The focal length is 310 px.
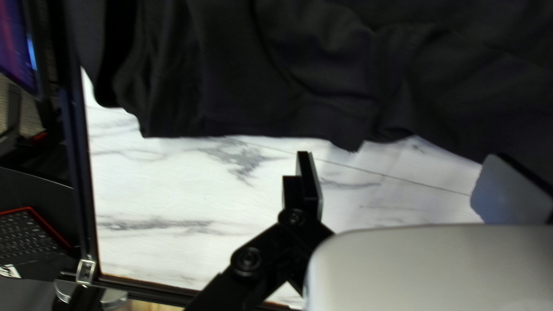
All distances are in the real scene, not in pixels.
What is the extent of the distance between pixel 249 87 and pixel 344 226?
0.230 meters

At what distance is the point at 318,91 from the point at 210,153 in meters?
0.131

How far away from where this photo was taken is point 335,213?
0.364m

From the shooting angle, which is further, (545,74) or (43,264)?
(43,264)

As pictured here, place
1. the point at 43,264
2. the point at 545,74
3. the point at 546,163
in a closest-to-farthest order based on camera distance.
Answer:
the point at 545,74
the point at 546,163
the point at 43,264

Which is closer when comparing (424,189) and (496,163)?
(496,163)

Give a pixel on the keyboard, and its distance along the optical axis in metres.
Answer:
[28, 239], 0.661 metres

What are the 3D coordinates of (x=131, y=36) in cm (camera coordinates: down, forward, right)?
(-9.2, 23.2, -10.5)

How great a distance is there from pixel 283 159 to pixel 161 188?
0.144 m

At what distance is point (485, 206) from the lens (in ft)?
0.461

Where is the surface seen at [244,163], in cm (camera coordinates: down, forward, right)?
(0.8, 32.3, -2.7)

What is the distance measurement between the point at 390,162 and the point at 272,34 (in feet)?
0.608

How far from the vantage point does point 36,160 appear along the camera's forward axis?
88.3cm

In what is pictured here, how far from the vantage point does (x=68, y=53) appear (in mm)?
259

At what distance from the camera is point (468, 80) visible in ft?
0.830

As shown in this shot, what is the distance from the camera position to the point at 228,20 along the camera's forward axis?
0.644ft

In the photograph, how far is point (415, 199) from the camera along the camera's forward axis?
0.348 metres

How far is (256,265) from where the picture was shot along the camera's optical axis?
0.298 ft
